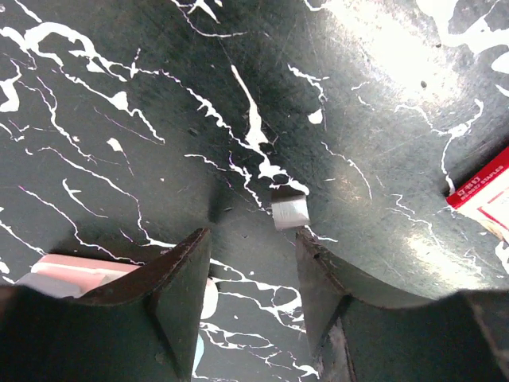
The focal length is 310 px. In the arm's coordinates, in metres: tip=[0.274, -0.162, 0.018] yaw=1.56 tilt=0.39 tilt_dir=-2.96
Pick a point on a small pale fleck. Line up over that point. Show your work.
Small pale fleck: at (315, 117)
Going straight down, the gripper lands at: (253, 224)
Gap right in the picture ≈ 0.025 m
Gap up in the picture ≈ 0.055 m
Picture right, in the arm's axes = (cos(yaw), sin(yaw)) = (cos(1.56), sin(1.56)) = (0.011, 1.000)
Picture up, in the arm's axes = (-sin(yaw), cos(yaw)) = (-1.000, 0.011)
Move = gap right × picture right + gap up × picture up = 0.025 × (0.011, 1.000) + 0.055 × (-1.000, 0.011) = (-0.055, 0.026) m
Goal = tip + move = (0.274, -0.162) + (-0.055, 0.026) = (0.219, -0.136) m
Distance to move = √((-0.055)² + 0.026²) = 0.061 m
Lined up before the move (within 0.02 m)? 0.061 ≥ 0.02, so no
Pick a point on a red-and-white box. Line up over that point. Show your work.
Red-and-white box: at (481, 199)
Going straight down, the gripper lands at: (253, 224)
Gap right in the picture ≈ 0.096 m
Gap up in the picture ≈ 0.026 m
Picture right, in the arm's axes = (cos(yaw), sin(yaw)) = (cos(1.56), sin(1.56)) = (0.011, 1.000)
Picture up, in the arm's axes = (-sin(yaw), cos(yaw)) = (-1.000, 0.011)
Move = gap right × picture right + gap up × picture up = 0.096 × (0.011, 1.000) + 0.026 × (-1.000, 0.011) = (-0.025, 0.096) m
Goal = tip + move = (0.274, -0.162) + (-0.025, 0.096) = (0.249, -0.066) m
Distance to move = √((-0.025)² + 0.096²) = 0.099 m
Lined up before the move (within 0.02 m)? 0.099 ≥ 0.02, so no
